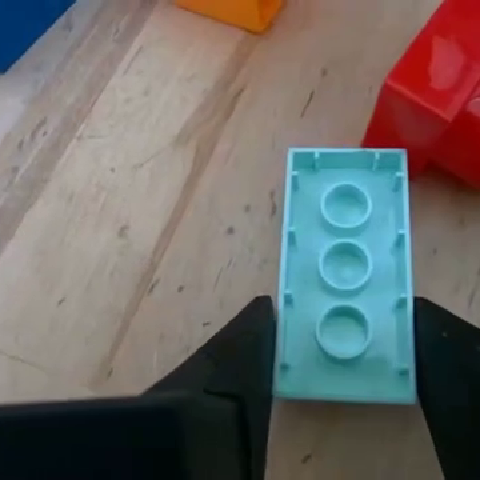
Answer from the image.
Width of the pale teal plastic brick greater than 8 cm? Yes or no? no
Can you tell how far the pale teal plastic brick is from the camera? I'd say 10.1 cm.
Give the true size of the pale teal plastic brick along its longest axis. Looks like 6.3 cm.
